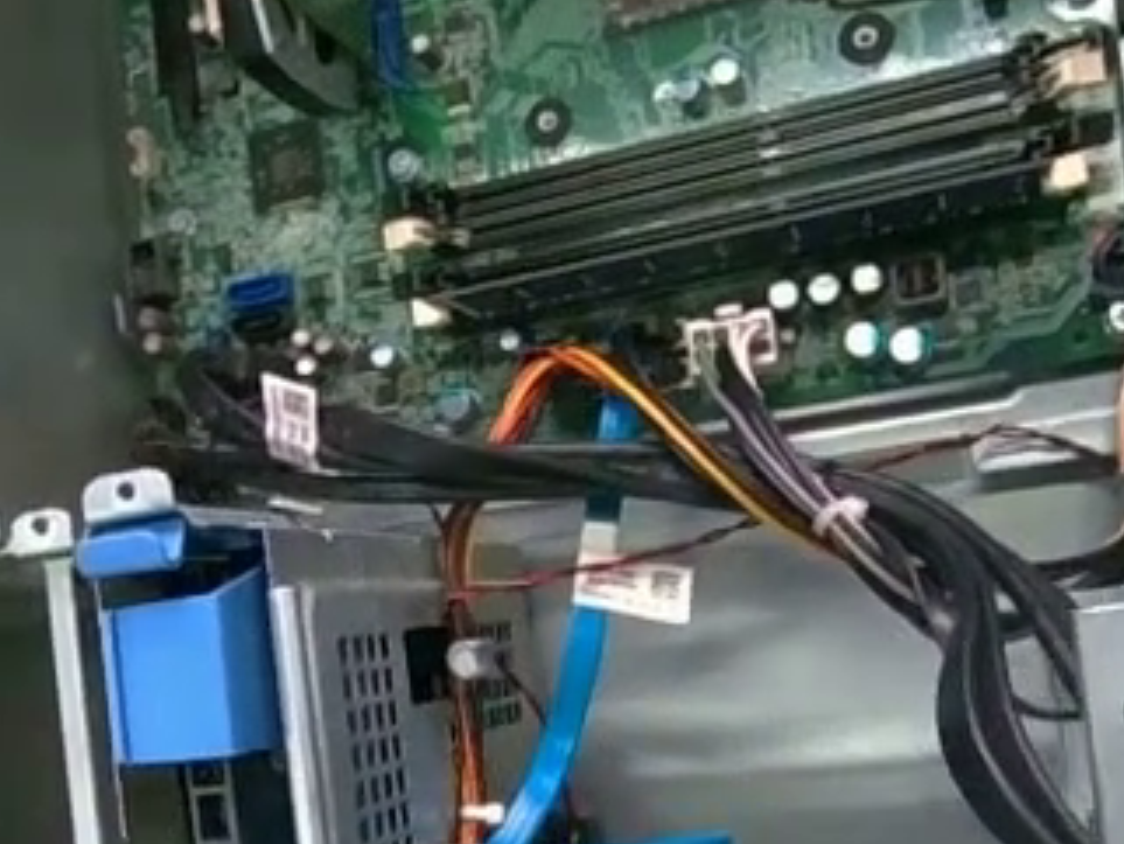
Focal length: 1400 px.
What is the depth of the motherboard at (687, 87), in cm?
35.5
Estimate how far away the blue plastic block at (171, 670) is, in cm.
22.9
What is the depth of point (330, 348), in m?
0.358
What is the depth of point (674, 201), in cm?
32.5
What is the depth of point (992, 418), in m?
0.310
